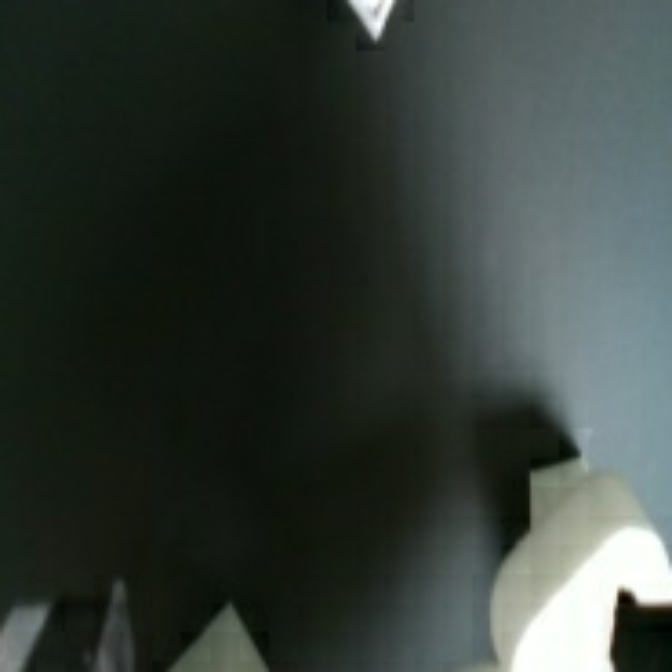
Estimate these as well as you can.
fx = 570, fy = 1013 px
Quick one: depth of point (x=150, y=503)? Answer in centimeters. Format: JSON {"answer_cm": 20.5}
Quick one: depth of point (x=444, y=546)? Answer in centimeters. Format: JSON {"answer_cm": 22.0}
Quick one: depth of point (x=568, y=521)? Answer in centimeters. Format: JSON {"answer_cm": 12.0}
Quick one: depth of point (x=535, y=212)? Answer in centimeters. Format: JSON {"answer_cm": 19.3}
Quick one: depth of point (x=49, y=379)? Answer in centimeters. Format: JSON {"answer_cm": 19.1}
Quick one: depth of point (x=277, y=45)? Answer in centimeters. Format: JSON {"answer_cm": 17.4}
